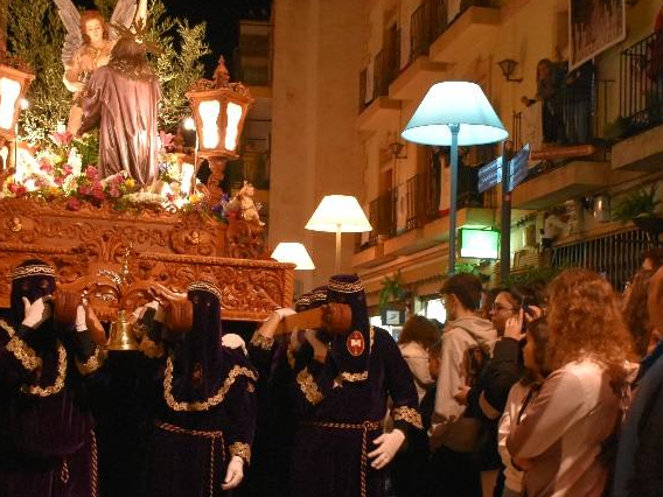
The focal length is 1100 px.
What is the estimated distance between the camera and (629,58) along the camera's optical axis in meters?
13.9

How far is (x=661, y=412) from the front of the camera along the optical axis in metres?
3.54

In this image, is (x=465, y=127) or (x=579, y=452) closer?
(x=579, y=452)

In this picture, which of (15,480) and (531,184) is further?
(531,184)

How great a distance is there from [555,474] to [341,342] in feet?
7.08

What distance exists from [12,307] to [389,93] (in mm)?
18822

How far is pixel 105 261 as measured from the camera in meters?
6.81

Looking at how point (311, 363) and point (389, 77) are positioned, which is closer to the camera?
point (311, 363)

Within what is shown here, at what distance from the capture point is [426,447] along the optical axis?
7.08 meters

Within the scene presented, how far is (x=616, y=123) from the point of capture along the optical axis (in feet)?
43.9

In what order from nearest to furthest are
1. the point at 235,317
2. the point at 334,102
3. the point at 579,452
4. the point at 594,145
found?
the point at 579,452 → the point at 235,317 → the point at 594,145 → the point at 334,102

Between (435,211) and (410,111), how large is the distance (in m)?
3.73

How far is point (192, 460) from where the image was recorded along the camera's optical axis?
18.9ft

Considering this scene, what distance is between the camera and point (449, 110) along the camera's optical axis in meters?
8.48

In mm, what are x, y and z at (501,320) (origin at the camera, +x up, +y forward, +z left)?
(-421, 6422, -994)

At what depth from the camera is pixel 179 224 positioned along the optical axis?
7.24 meters

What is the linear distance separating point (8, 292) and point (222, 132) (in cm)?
183

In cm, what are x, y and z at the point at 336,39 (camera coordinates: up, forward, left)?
(561, 3009, -15)

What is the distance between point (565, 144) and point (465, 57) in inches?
236

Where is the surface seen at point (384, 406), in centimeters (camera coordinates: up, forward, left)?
(-90, 620, -30)

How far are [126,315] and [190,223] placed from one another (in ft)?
4.29

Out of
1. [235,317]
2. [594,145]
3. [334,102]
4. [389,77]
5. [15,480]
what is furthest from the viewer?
[334,102]

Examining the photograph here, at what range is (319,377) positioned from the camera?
239 inches
